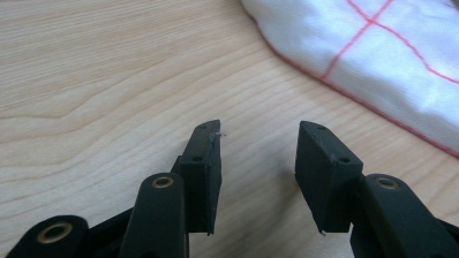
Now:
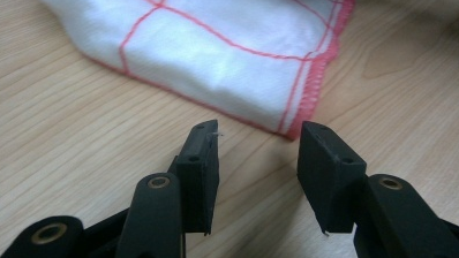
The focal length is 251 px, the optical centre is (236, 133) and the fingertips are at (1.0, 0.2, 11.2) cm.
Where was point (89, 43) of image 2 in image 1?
[300, 46]
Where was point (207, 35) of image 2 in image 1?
[415, 57]
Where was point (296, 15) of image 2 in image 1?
out of view
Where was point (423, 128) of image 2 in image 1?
out of view
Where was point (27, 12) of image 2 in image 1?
[216, 6]
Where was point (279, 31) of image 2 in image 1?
out of view
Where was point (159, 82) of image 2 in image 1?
[357, 93]
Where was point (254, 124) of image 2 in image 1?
[450, 151]
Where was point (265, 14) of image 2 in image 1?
out of view
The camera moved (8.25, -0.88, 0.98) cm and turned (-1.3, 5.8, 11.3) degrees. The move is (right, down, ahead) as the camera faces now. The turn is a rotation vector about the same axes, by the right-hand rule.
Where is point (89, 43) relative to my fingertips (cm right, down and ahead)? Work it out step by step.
Match in image 1: (300, 46)
Lens distortion: small
Corrected for the turn = (300, 46) rotated by (1.3, -5.8, -11.3) degrees = (256, 33)
Disparity in x = 256 - 89 = 167 px
Pixels from centre = 256 - 236 = 20 px
Depth = (focal length * move right - pixels from centre * move ahead) / disparity = (251 * 8.25 - 20 * 0.98) / 167 = (2070.75 - 19.6) / 167 = 2051.15 / 167 = 12.3 cm
Right of the camera = (x - centre x) * depth / focal length = (89 - 236) * 12.3 / 251 = -7.2 cm
Down from the camera = (y - centre y) * depth / focal length = (43 - 133) * 12.3 / 251 = -4.4 cm
From the fingertips = (right, down, depth) - fingertips = (-7.2, -4.4, 12.3) - (1.0, 0.2, 11.2) = (-8.2, -4.6, 1.1) cm
Between the fingers? no
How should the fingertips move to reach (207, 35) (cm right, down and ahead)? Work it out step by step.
Match in image 1: (415, 57)
Lens distortion: small
Corrected for the turn = (415, 57) rotated by (1.3, -5.8, -11.3) degrees = (363, 26)
Disparity in x = 363 - 207 = 156 px
Pixels from centre = 363 - 236 = 127 px
Depth = (focal length * move right - pixels from centre * move ahead) / disparity = (251 * 8.25 - 127 * 0.98) / 156 = (2070.75 - 124.46) / 156 = 1946.29 / 156 = 12.5 cm
Right of the camera = (x - centre x) * depth / focal length = (207 - 236) * 12.5 / 251 = -1.4 cm
Down from the camera = (y - centre y) * depth / focal length = (35 - 133) * 12.5 / 251 = -4.9 cm
From the fingertips = (right, down, depth) - fingertips = (-1.4, -4.9, 12.5) - (1.0, 0.2, 11.2) = (-2.4, -5.1, 1.3) cm
Between the fingers? no
